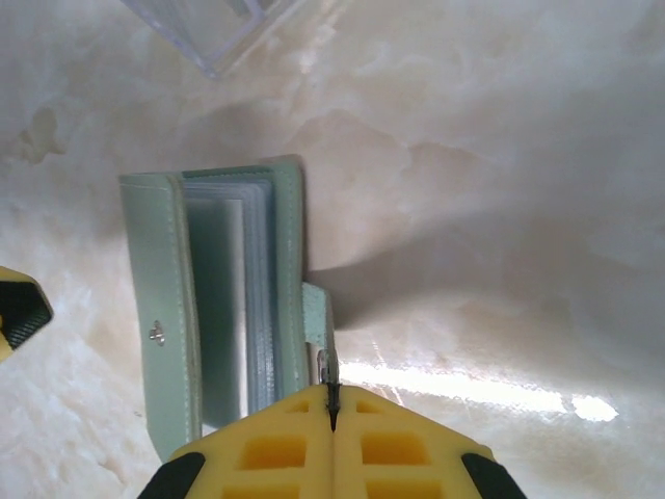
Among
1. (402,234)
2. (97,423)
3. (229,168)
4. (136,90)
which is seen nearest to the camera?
(402,234)

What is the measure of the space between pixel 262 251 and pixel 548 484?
0.360 feet

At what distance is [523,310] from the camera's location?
0.374 ft

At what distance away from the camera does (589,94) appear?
3.88 inches

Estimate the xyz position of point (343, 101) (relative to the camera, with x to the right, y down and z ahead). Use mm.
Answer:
(3, -49, 131)

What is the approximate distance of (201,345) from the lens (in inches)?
5.39

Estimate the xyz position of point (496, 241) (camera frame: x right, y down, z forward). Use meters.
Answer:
(0.046, -0.003, 0.115)

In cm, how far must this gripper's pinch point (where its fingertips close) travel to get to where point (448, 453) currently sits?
3.6

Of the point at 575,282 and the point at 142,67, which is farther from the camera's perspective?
the point at 142,67

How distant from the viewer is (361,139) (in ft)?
0.426

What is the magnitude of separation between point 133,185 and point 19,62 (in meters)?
0.165

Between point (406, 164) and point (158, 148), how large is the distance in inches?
4.43

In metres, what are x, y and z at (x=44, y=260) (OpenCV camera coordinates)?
(-0.171, 0.004, 0.239)

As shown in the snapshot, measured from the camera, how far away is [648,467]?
0.344 ft

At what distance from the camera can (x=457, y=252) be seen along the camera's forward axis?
12.0cm

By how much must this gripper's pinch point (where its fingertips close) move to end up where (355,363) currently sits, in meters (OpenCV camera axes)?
(0.008, 0.003, 0.050)

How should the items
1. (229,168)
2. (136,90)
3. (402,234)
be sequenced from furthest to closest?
1. (136,90)
2. (229,168)
3. (402,234)

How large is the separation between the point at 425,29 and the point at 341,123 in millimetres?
36

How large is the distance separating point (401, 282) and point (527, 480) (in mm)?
69

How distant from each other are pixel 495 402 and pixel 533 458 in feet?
0.062

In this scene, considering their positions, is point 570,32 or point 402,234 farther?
point 402,234

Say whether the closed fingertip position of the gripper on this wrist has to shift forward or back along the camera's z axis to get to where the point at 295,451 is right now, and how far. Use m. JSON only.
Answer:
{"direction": "back", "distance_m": 0.023}

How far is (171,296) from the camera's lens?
120 millimetres

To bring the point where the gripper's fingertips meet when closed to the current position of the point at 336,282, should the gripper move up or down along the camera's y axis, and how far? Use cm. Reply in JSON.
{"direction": "up", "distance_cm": 2.6}

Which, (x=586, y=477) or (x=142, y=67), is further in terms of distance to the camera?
(x=142, y=67)

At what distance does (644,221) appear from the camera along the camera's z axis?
0.097 metres

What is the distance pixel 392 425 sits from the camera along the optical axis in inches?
2.80
